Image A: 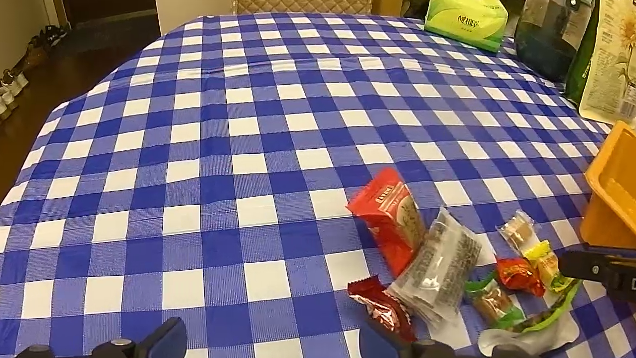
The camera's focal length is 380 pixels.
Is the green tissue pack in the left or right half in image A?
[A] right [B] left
[A]
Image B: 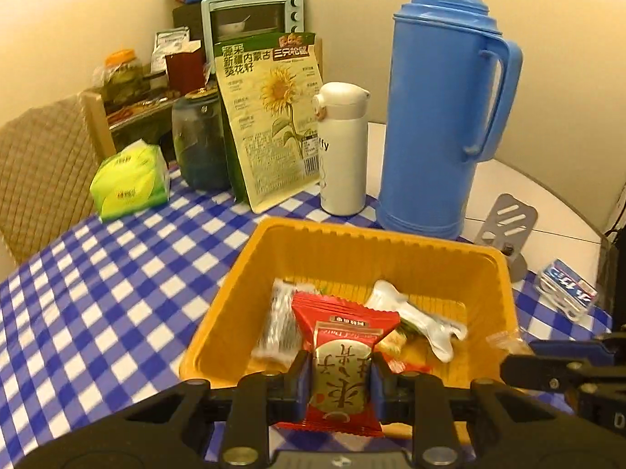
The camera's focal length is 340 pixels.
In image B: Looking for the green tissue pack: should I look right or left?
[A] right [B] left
[B]
